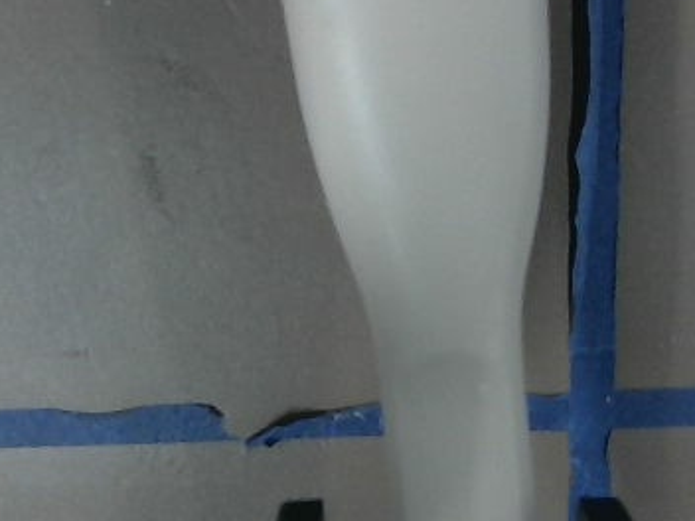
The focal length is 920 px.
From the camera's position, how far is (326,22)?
130mm

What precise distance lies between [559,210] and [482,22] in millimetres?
71

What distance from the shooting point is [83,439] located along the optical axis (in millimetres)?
216

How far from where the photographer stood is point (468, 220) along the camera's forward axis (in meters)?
0.136

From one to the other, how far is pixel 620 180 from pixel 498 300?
2.45 inches

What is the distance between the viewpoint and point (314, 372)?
20.7 cm

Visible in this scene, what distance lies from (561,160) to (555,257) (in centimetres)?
2.1

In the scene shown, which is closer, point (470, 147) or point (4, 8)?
point (470, 147)

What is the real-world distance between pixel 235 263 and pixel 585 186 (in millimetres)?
76

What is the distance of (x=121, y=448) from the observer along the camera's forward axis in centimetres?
21.6

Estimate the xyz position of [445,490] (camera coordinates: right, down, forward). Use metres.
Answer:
(0.015, 0.036, 0.144)

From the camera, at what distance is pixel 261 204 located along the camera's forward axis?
0.194m

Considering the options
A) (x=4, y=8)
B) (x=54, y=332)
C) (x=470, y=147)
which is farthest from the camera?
(x=54, y=332)

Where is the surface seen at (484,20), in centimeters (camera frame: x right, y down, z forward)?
(1.9, -3.4, 12.8)

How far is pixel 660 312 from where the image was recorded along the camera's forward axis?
197 mm

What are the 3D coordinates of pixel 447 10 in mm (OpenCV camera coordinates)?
(14, -35, 127)

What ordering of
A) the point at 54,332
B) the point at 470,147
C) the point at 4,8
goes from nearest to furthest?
the point at 470,147
the point at 4,8
the point at 54,332

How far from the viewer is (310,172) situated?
0.625ft

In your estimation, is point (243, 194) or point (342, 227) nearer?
point (342, 227)

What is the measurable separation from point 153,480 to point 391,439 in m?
0.093

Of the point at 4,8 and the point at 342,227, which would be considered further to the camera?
the point at 4,8

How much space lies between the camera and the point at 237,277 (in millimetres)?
200

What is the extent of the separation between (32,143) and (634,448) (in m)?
0.148
